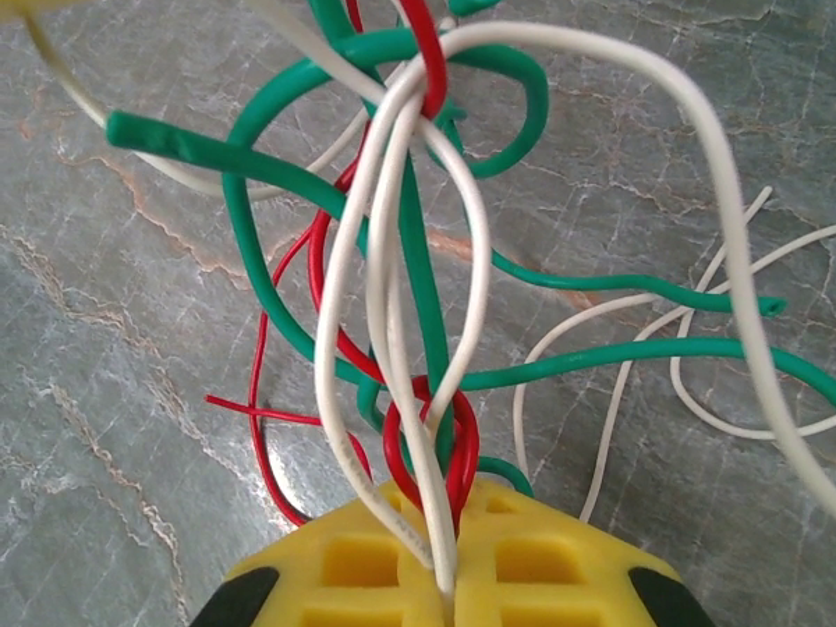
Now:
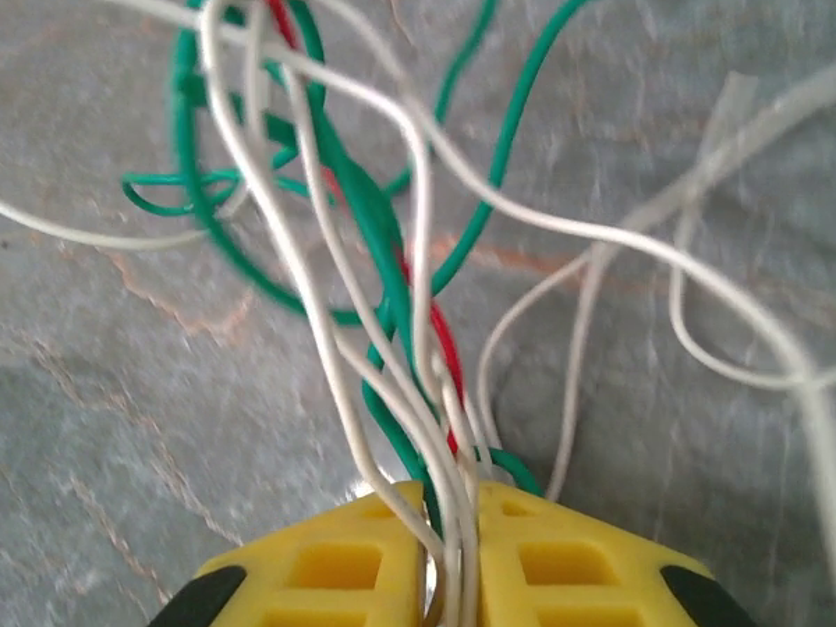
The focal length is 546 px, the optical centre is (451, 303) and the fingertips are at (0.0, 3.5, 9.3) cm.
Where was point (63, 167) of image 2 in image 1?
[70, 68]
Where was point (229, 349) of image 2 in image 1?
[246, 292]
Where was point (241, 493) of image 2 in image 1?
[244, 428]
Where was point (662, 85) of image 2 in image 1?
[683, 164]
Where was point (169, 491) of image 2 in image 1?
[164, 413]
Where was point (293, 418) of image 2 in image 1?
[307, 369]
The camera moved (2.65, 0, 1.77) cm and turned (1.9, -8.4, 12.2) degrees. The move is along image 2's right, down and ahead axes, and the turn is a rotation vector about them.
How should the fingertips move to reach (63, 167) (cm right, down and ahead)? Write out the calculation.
In image 1: (70, 68)
Lens distortion: small
With the camera's turn undone = (70, 68) rotated by (-1.9, 8.4, -12.2) degrees = (148, 178)
Disparity in x = 148 - 63 = 85 px
Pixels from centre = 148 - 451 = -303 px
Depth = (focal length × move right - pixels from centre × move ahead) / disparity = (546 × 2.65 - (-303) × 1.77) / 85 = (1446.9 - (-536.31)) / 85 = 1983.21 / 85 = 23.3 cm
Right of the camera ≈ -16.7 cm
Down from the camera ≈ -5.9 cm
Offset = (right, down, depth) - fingertips = (-16.7, -5.9, 23.3) - (0.0, 3.5, 9.3) = (-16.7, -9.4, 14.0) cm
Would the fingertips close on that exact spot? no
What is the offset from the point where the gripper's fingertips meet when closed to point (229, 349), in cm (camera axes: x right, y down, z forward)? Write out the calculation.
In image 1: (246, 292)
Lens distortion: small
With the camera's turn undone = (246, 292) rotated by (-1.9, 8.4, -12.2) degrees = (336, 344)
Disparity in x = 336 - 229 = 107 px
Pixels from centre = 336 - 451 = -115 px
Depth = (focal length × move right - pixels from centre × move ahead) / disparity = (546 × 2.65 - (-115) × 1.77) / 107 = (1446.9 - (-203.55)) / 107 = 1650.45 / 107 = 15.4 cm
Right of the camera = (x - centre x) × depth / focal length = (229 - 451) × 15.4 / 546 = -6.3 cm
Down from the camera = (y - centre y) × depth / focal length = (349 - 303) × 15.4 / 546 = 1.3 cm
Offset = (right, down, depth) - fingertips = (-6.3, 1.3, 15.4) - (0.0, 3.5, 9.3) = (-6.3, -2.2, 6.1) cm
Would the fingertips close on that exact spot? no
